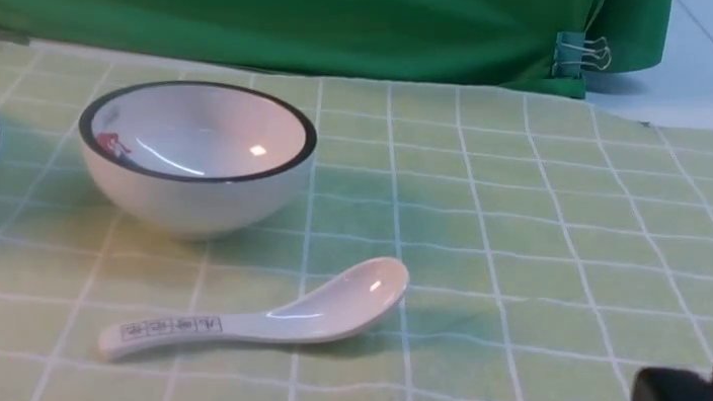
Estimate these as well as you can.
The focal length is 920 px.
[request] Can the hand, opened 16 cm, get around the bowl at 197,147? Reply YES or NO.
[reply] YES
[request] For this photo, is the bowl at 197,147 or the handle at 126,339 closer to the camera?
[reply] the handle
